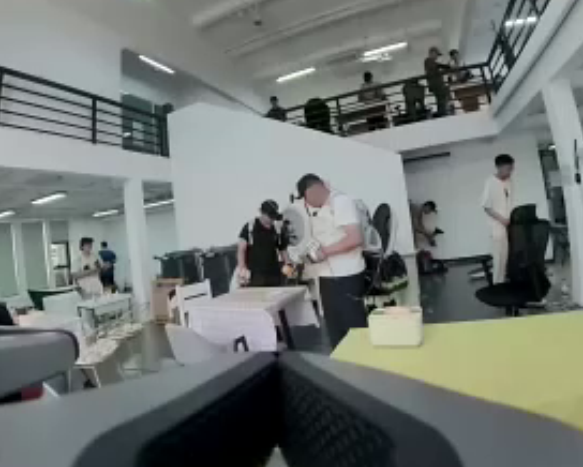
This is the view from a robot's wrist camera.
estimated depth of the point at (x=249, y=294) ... 2711 mm
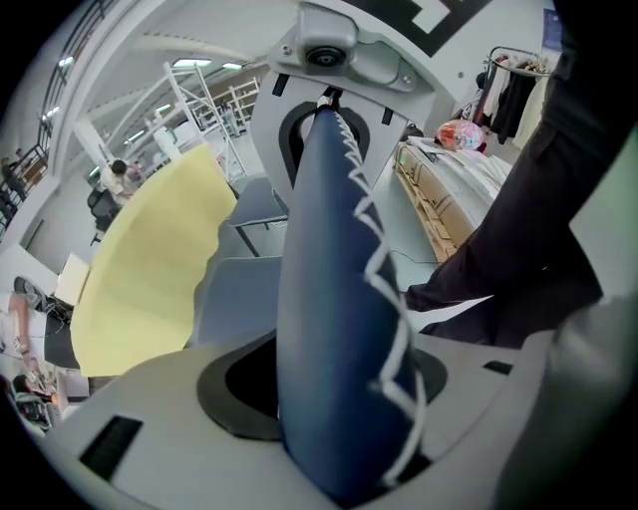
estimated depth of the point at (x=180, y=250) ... 514 mm
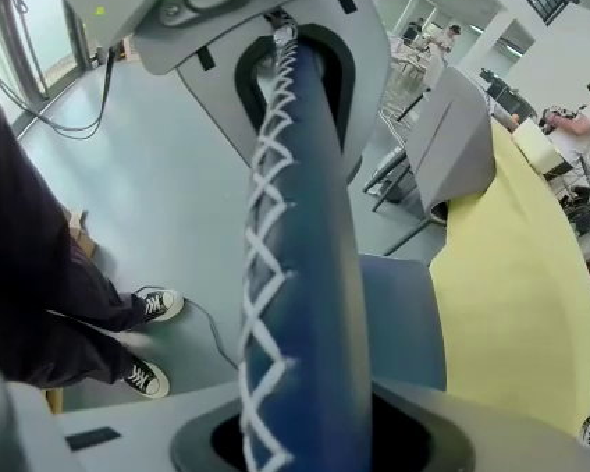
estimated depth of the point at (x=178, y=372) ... 636 mm
